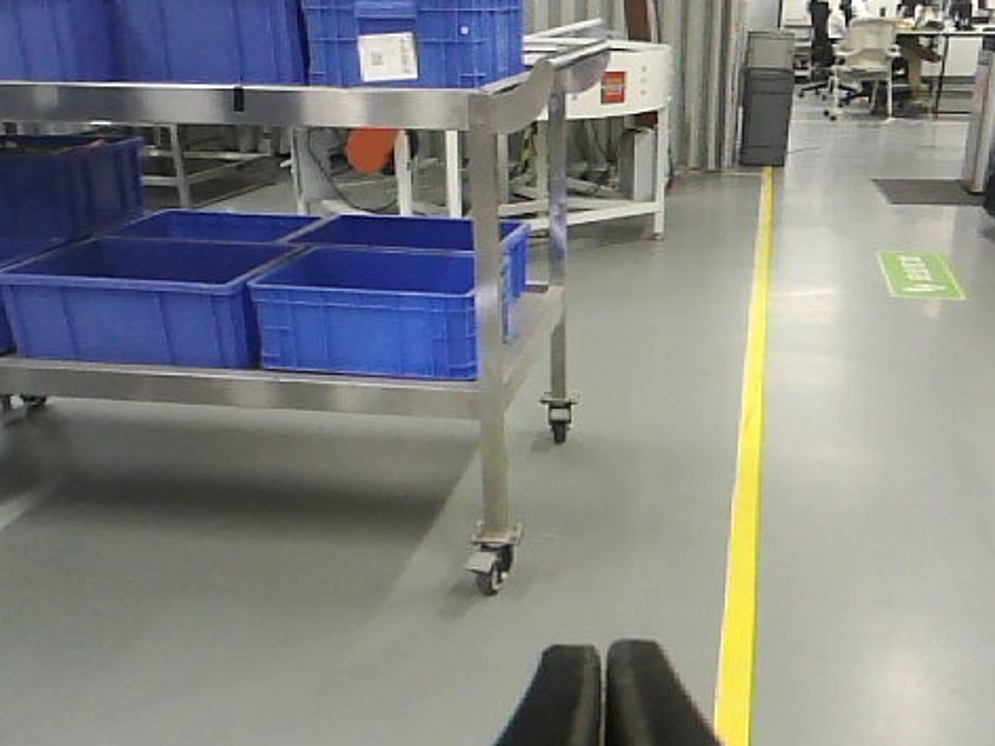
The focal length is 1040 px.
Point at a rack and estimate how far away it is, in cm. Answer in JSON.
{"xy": [490, 112], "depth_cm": 161.1}
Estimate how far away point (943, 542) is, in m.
2.144
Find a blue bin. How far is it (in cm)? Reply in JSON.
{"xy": [110, 298], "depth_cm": 190.6}
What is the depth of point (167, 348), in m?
1.933
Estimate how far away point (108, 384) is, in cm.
191.9
